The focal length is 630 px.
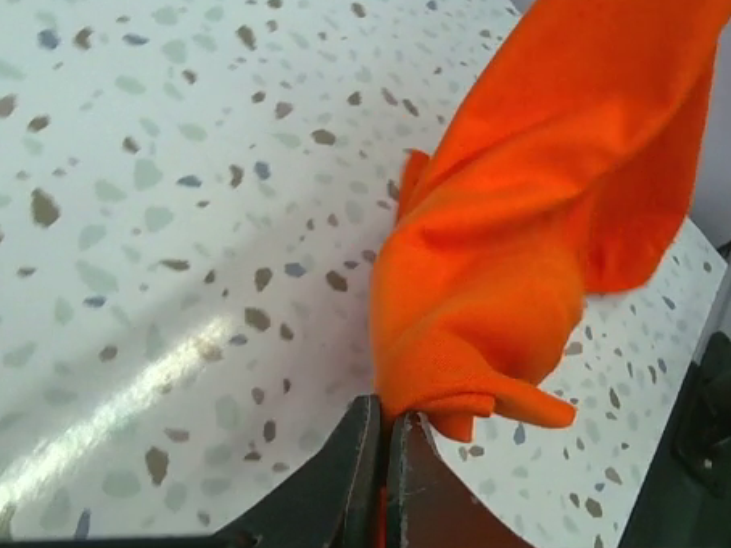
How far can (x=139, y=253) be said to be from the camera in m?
0.40

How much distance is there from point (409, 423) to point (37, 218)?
1.085 ft

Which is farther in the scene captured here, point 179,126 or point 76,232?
point 179,126

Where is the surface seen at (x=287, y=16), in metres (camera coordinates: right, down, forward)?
(-0.066, -0.222, 0.562)

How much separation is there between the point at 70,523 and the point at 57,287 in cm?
12.8

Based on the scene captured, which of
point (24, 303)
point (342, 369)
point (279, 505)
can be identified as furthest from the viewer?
point (342, 369)

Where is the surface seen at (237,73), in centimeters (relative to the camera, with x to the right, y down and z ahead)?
(-9.8, -15.5, 50.4)

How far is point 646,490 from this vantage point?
518 millimetres

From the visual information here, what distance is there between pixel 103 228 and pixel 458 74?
1.320 feet

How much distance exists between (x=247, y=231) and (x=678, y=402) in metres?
0.45

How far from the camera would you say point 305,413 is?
0.40 meters

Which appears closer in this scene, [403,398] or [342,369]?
[403,398]

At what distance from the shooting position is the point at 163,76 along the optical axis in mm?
469

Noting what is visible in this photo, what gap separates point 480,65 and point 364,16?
14.2 centimetres

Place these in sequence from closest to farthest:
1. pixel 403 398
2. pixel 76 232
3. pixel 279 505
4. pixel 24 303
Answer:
pixel 279 505
pixel 403 398
pixel 24 303
pixel 76 232

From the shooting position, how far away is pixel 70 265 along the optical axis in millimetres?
376

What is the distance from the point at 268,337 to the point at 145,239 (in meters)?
0.10

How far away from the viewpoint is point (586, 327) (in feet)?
1.89

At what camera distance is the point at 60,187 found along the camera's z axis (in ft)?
1.29

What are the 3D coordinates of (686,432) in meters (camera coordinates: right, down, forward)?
(0.308, 0.152, 0.568)

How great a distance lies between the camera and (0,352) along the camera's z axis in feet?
1.11

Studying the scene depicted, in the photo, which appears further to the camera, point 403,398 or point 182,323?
point 182,323

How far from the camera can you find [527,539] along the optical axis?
440 millimetres
